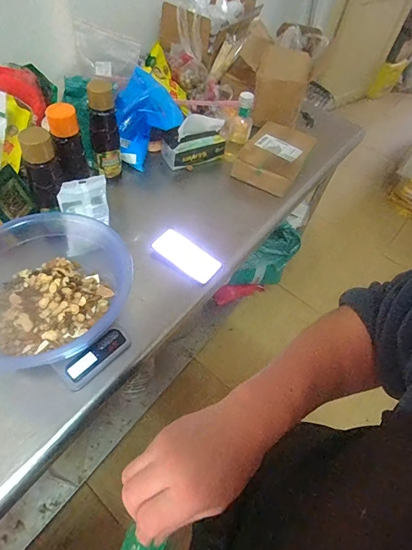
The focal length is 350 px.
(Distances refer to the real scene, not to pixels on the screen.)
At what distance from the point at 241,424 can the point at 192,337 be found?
0.96 m

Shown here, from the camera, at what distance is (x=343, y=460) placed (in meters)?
0.39

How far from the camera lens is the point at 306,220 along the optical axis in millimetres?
1378

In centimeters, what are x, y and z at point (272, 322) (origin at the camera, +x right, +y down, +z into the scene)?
(27.0, 18.8, 149.0)

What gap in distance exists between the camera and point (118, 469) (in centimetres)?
117.5

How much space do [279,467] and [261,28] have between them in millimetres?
1186

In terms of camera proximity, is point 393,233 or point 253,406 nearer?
point 253,406

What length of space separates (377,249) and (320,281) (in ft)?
0.96

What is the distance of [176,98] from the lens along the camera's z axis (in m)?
1.03

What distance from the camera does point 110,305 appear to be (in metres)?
0.65

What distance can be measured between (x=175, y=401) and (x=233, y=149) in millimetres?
907

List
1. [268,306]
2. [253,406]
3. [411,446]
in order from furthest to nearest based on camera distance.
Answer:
1. [268,306]
2. [411,446]
3. [253,406]

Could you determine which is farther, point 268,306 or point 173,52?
point 268,306

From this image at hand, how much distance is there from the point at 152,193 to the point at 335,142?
2.090 ft

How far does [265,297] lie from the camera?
151.5cm

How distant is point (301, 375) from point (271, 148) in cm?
74.5

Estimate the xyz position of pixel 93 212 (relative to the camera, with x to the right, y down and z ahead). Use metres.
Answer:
(-0.242, -0.136, 0.740)

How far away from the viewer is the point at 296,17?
63.55 inches

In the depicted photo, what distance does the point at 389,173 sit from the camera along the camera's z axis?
5.354 ft

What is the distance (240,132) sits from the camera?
3.357 ft

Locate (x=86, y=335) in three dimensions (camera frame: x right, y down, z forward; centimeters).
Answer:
(-21.3, 10.5, 62.3)

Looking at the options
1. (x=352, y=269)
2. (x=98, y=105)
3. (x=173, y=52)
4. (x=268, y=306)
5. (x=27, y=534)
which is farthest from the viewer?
(x=352, y=269)

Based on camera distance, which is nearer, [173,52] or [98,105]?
[98,105]
